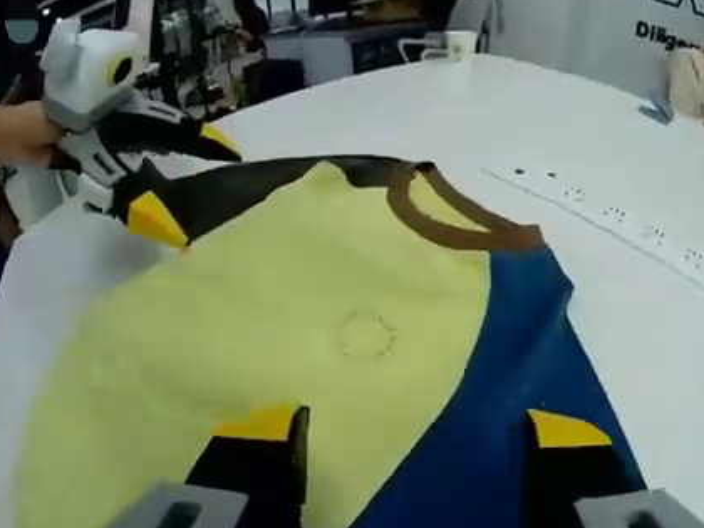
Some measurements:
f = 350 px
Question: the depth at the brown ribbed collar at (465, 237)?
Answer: 0.208 meters

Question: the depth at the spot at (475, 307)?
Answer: 0.171 meters

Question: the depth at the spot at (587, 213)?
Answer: 0.226 meters

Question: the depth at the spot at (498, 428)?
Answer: 0.125 meters

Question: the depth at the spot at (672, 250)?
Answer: 0.196 meters

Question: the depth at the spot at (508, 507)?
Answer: 0.101 meters

